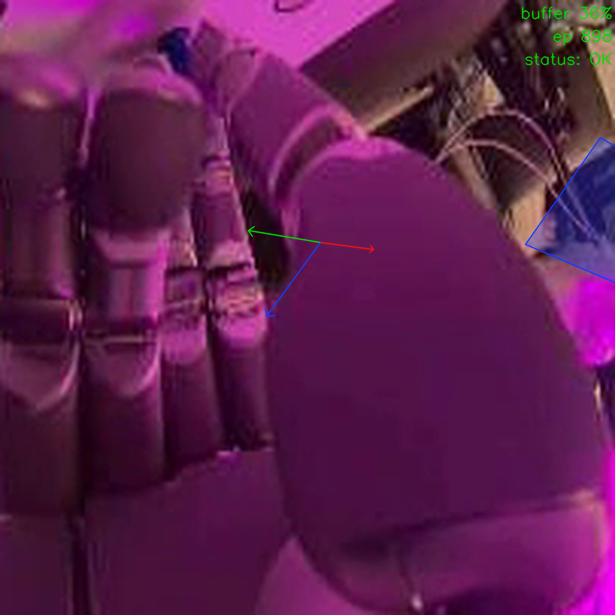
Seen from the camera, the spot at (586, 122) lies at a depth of 128.3 cm.
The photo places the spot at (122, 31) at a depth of 9.7 cm.
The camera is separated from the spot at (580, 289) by 44.9 cm.
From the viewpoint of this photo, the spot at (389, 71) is 41.6 cm away.
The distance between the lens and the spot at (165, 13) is 10.0 cm.
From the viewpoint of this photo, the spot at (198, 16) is 11.1 cm away.
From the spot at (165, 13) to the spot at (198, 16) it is 1.4 cm.
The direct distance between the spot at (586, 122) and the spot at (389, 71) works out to 135.3 cm.
